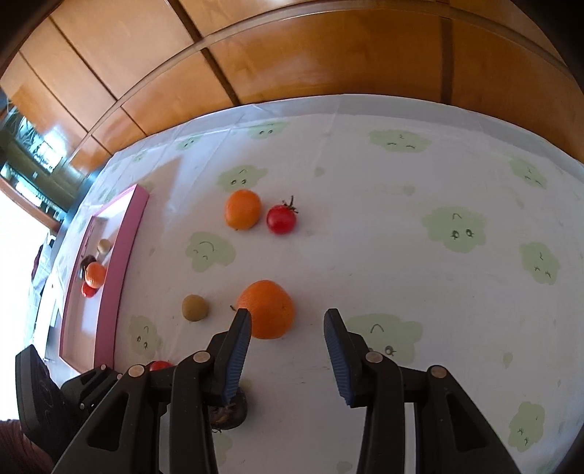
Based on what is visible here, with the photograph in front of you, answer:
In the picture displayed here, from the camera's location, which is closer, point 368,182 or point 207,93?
point 368,182

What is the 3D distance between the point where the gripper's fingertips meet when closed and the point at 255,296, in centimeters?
3.0

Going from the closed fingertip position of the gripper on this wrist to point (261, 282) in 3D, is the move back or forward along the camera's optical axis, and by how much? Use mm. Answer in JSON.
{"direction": "forward", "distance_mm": 26}

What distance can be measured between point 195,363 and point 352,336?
0.218ft

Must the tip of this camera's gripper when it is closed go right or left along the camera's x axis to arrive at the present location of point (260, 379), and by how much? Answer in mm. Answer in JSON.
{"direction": "left", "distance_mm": 22}

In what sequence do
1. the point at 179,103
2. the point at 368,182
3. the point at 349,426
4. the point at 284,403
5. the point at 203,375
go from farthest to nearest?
the point at 179,103
the point at 368,182
the point at 284,403
the point at 349,426
the point at 203,375

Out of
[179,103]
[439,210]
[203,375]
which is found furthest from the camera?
[179,103]

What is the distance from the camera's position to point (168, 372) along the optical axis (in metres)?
0.071

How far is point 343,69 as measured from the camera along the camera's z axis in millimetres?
247

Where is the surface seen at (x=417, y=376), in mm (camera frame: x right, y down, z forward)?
(50, 47, 67)

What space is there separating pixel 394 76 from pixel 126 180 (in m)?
0.562

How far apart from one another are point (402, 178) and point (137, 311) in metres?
0.327

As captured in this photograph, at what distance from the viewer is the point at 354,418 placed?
0.397 feet

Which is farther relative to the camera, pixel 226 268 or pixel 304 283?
pixel 226 268

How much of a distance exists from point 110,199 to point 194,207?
34.0 centimetres

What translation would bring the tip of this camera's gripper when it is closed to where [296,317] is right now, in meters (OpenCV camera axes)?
(0.006, 0.011, 0.038)

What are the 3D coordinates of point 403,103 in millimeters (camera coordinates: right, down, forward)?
(162, -211, 229)

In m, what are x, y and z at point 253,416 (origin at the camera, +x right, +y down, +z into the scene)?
(-0.026, 0.126, 0.140)

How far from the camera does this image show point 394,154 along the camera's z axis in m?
0.202

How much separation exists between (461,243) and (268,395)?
19.8 centimetres

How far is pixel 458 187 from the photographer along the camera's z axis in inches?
6.46

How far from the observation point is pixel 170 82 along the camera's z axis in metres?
0.333

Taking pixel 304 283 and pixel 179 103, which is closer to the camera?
pixel 304 283

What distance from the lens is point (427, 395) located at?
5.5 cm

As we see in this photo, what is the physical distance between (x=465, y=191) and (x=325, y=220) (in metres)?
0.147

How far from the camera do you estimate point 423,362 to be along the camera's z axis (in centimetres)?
12.3

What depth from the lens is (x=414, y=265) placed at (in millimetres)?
154
